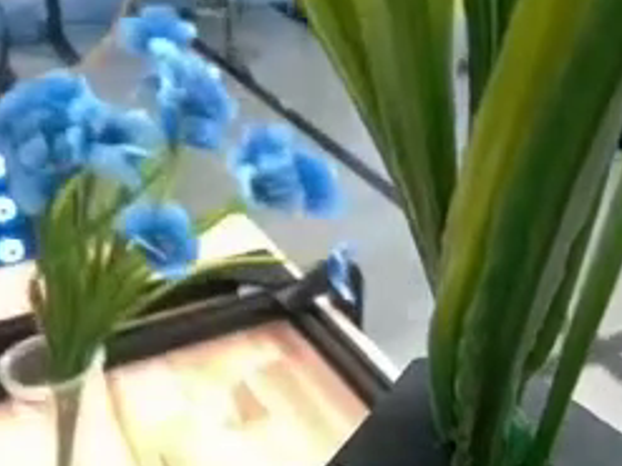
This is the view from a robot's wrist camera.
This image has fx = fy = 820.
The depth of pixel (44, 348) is 406 mm.
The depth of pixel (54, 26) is 3965 mm.
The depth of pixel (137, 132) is 316 mm.
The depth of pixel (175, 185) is 321 mm.
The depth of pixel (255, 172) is 323 mm.
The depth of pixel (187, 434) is 552 mm.
